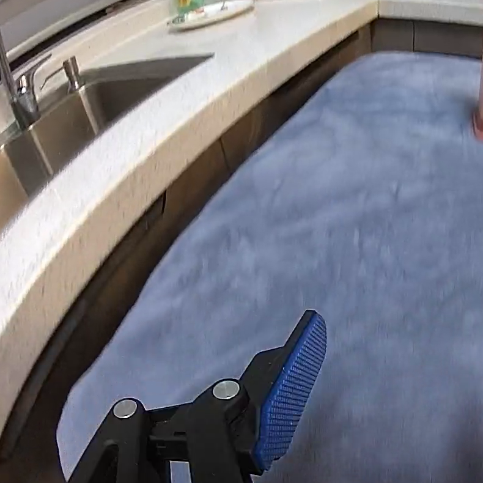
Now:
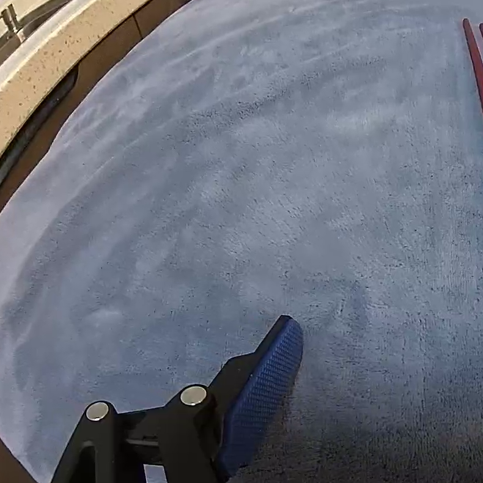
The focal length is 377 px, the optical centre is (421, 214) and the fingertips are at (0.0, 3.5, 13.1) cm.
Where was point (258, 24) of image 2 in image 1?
[366, 204]
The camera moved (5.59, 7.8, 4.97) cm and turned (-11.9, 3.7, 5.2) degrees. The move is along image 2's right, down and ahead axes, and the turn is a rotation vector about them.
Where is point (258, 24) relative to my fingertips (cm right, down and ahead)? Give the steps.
Same point in image 1: (366, 204)
Lens distortion: too large to triangulate
Estimated depth ≈ 23.8 cm
Right of the camera ≈ -12.2 cm
Down from the camera ≈ -14.3 cm
Offset = (right, down, depth) − fingertips = (-12.2, -14.3, 23.8) − (0.0, 3.5, 13.1) = (-12.2, -17.8, 10.7) cm
Would closing now pinch that exact spot? no
